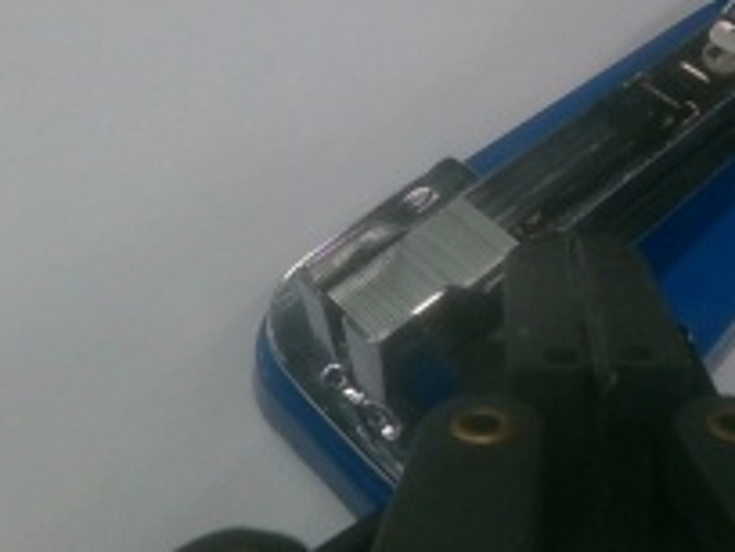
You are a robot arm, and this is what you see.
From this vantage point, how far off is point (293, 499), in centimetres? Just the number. 12.1
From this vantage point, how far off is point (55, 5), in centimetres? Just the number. 20.3
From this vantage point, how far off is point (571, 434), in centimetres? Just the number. 7.3
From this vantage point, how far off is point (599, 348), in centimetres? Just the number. 7.4
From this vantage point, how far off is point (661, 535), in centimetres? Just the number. 7.2
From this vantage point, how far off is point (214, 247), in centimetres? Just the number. 15.2
